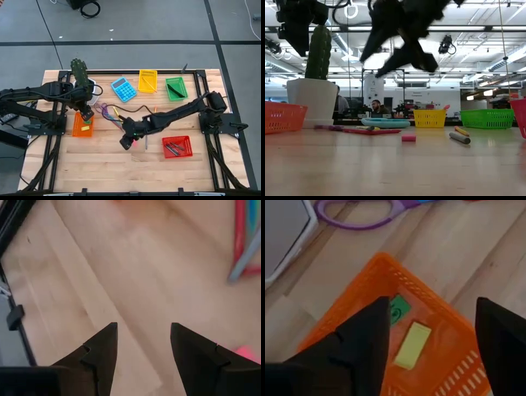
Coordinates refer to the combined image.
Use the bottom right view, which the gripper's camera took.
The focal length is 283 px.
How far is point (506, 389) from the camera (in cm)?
8.0
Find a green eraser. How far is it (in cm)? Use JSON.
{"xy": [397, 310], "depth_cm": 28.1}
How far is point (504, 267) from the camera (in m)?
0.299
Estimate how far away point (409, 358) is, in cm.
28.4
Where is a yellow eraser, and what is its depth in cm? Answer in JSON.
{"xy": [413, 345], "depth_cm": 28.4}
